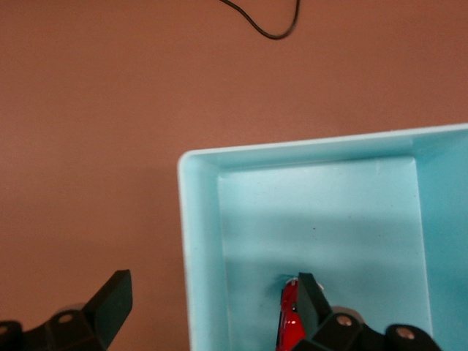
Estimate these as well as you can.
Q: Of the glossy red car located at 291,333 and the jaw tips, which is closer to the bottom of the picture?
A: the glossy red car located at 291,333
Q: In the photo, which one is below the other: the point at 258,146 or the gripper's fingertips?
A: the gripper's fingertips
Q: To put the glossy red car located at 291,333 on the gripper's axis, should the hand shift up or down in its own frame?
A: down
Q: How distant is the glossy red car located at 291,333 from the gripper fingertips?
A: approximately 16.7 cm
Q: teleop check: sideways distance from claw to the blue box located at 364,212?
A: 15.4 cm right
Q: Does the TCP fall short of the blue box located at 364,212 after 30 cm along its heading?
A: no
